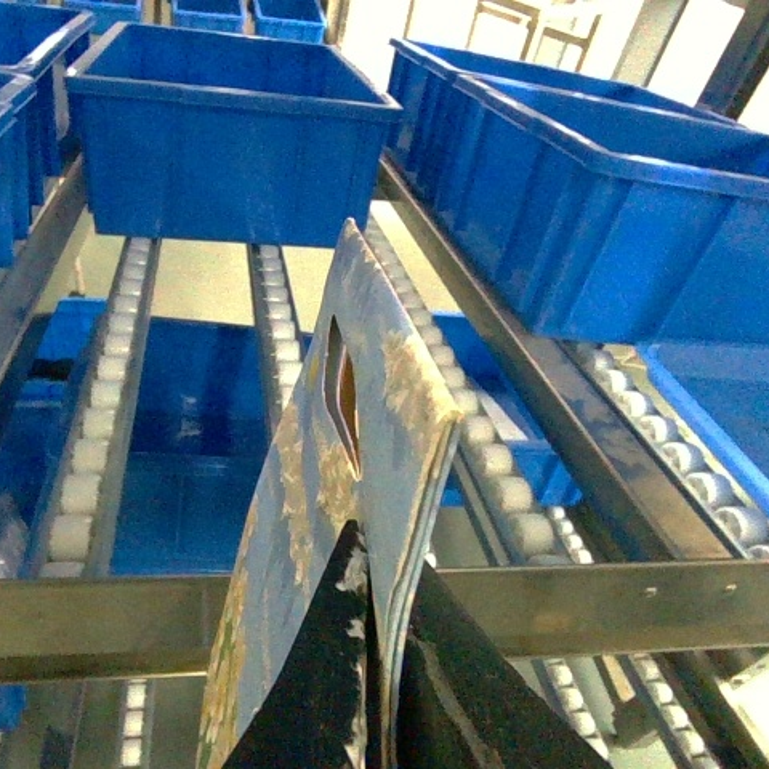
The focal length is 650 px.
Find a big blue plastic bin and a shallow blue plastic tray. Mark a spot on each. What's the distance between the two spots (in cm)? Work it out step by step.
Big blue plastic bin: pixel (196, 144), depth: about 70.4 cm
Shallow blue plastic tray: pixel (728, 377), depth: about 63.1 cm
Difference in the image plane: about 59.3 cm
Depth difference = 70.4 - 63.1 = 7.3 cm
Distance = sqrt(difference in the image plane^2 + depth difference^2) = sqrt(59.3^2 + 7.3^2) = 59.7 cm
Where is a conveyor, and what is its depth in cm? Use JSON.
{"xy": [659, 508], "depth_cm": 45.0}
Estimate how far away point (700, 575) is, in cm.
40.7
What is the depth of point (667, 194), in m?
0.537
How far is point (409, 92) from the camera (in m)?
0.934
